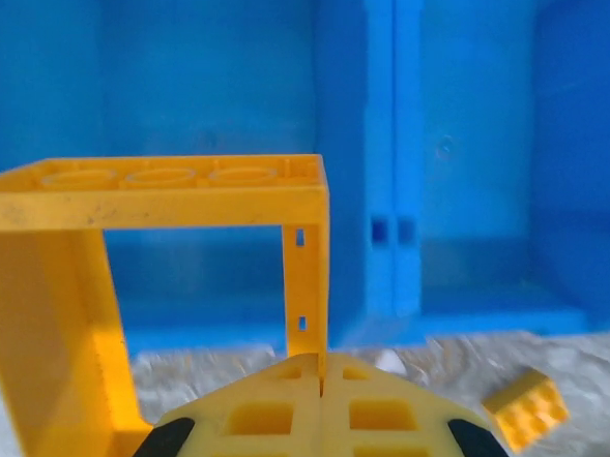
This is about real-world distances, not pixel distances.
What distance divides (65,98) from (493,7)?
0.863 ft

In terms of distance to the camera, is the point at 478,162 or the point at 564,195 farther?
the point at 478,162

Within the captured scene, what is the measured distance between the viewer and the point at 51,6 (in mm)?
178

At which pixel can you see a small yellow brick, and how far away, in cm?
(527,405), 26.9 cm

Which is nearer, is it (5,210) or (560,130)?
(5,210)

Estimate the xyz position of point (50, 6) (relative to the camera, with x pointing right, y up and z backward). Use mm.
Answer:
(-111, 97, -177)

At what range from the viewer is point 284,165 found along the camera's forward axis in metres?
0.085

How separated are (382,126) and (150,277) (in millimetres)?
171

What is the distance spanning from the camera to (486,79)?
0.876 ft

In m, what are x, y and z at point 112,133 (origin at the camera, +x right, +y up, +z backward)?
(-0.112, 0.055, -0.236)

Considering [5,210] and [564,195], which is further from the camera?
[564,195]

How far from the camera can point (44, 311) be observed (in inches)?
3.52

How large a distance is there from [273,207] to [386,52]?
0.109 meters

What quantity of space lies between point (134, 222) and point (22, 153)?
12.9 centimetres

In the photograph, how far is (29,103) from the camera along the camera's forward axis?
0.537ft

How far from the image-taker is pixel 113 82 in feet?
0.767

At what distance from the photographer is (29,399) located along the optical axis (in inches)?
3.40

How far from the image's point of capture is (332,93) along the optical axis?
0.660 feet
